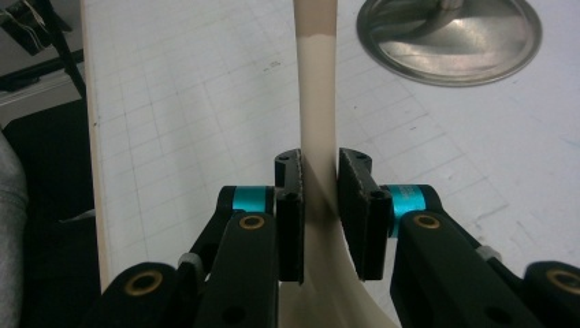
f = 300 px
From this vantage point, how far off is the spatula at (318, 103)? 95 millimeters.
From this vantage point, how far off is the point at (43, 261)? 277 millimeters.
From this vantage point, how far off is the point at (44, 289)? 261 millimeters.
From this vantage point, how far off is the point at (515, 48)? 227 millimeters.
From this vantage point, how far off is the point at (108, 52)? 299 millimeters.
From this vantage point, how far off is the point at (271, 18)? 292 millimeters.
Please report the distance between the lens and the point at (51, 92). 1261 millimeters.
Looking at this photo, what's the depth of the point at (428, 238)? 61 millimeters.
